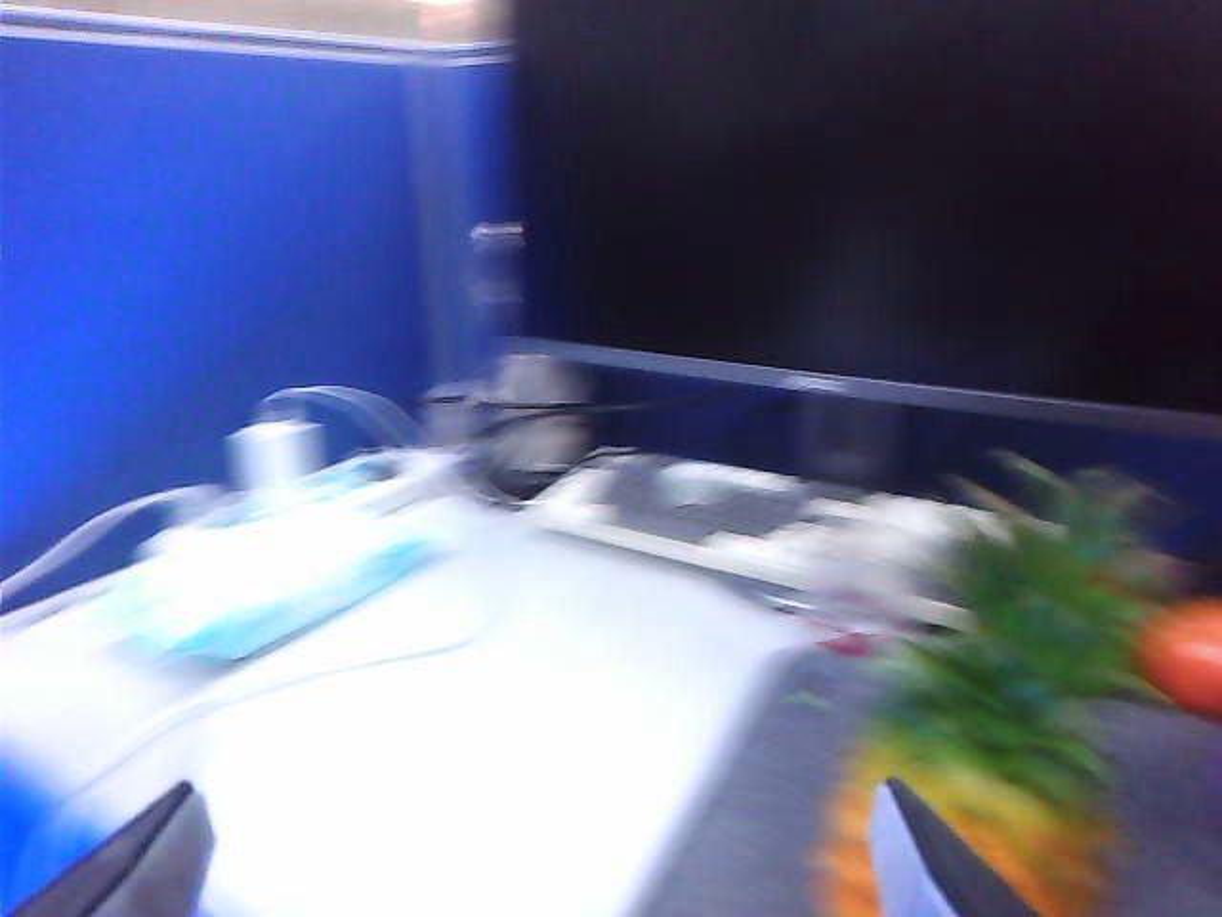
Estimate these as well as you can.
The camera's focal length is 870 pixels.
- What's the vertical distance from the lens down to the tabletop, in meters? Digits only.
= 0.353
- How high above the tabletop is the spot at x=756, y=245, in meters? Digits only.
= 0.281
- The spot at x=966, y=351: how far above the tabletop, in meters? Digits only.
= 0.213
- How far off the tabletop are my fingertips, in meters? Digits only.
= 0.287
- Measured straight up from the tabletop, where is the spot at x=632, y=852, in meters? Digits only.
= 0.000
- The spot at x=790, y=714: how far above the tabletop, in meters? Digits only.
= 0.023
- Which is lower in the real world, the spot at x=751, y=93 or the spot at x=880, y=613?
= spot at x=880, y=613
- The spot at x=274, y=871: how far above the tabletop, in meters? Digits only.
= 0.000
